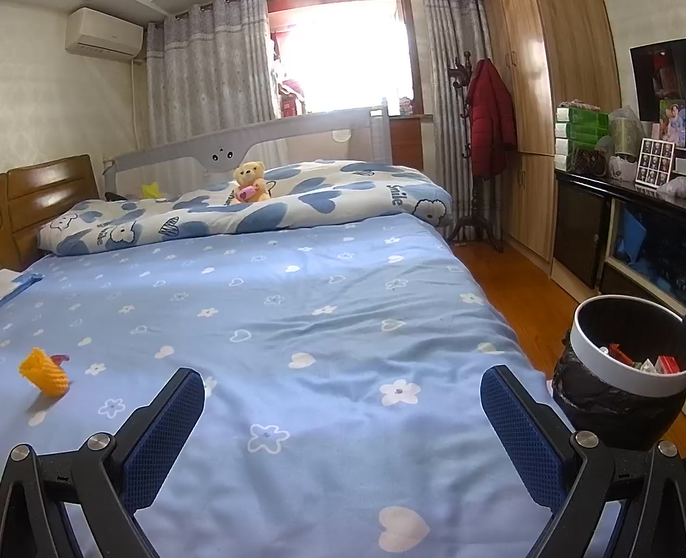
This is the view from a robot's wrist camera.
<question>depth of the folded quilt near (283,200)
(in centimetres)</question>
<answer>120.4 centimetres</answer>
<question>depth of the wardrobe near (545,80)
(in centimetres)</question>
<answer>135.1 centimetres</answer>
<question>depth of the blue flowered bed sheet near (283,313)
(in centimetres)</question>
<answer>57.6 centimetres</answer>
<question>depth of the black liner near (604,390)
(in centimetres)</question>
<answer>27.5 centimetres</answer>
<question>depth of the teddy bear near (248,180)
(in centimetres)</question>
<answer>133.1 centimetres</answer>
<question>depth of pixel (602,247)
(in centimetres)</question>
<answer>116.3 centimetres</answer>
